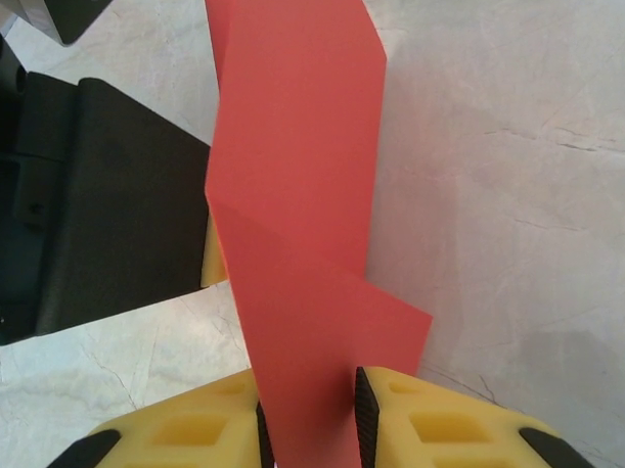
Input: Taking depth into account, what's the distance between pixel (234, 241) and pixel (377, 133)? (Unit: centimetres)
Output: roughly 10.3 cm
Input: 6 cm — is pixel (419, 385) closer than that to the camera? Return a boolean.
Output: False
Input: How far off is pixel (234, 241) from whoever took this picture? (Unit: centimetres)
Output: Depth: 6.7 cm.
